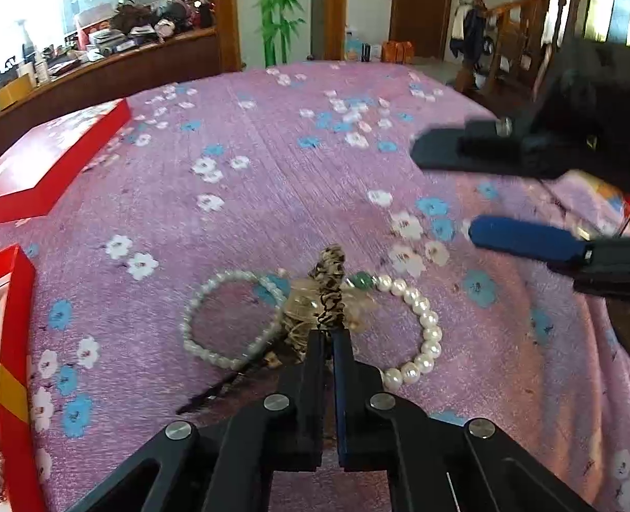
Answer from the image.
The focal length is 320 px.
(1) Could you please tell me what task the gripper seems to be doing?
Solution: Picking up a leopard-print item
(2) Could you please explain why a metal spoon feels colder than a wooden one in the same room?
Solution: Metal conducts heat away from your hand faster than wood does, so it feels colder.
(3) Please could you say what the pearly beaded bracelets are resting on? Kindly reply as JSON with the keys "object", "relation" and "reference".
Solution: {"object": "pearly beaded bracelets", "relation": "on", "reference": "floral tablecloth"}
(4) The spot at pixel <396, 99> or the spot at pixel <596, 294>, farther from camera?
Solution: the spot at pixel <396, 99>
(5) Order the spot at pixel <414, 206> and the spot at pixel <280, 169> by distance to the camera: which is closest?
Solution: the spot at pixel <414, 206>
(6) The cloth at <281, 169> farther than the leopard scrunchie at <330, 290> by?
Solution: roughly 4.9 in
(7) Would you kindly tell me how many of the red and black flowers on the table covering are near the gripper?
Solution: None; the flowers are white and blue.
